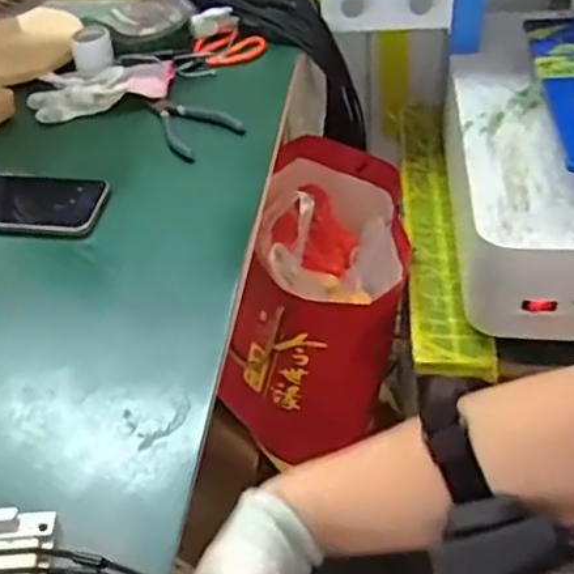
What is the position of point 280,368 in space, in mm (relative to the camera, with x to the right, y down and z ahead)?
(-9, 88, 841)

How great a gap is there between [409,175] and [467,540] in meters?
0.599

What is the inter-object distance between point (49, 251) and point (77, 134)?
0.569ft

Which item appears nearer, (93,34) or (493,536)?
(493,536)

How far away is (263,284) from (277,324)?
0.046 m

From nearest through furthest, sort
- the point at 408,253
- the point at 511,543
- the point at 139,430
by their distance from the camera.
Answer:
the point at 511,543, the point at 139,430, the point at 408,253

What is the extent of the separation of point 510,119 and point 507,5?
249mm

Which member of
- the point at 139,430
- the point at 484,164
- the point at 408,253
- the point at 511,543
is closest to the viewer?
the point at 511,543

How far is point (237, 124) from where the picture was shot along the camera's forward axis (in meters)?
0.753

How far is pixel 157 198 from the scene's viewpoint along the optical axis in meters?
0.679

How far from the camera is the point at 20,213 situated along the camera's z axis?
0.677 m

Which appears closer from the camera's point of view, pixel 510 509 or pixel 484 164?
pixel 510 509

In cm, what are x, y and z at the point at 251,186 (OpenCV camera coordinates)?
(-3.3, -9.5, 69.8)

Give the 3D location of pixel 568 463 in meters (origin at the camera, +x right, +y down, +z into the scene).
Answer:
(0.149, 0.093, 0.427)

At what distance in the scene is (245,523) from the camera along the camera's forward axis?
1.485 ft

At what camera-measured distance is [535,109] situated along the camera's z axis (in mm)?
840

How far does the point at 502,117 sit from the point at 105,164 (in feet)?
1.437

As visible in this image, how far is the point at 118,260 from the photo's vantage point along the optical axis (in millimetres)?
633

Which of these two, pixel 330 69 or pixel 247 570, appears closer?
pixel 247 570

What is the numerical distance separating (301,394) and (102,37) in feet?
1.513

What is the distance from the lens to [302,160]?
3.245ft

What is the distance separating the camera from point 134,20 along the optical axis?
842mm

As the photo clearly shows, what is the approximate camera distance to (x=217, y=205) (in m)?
0.668
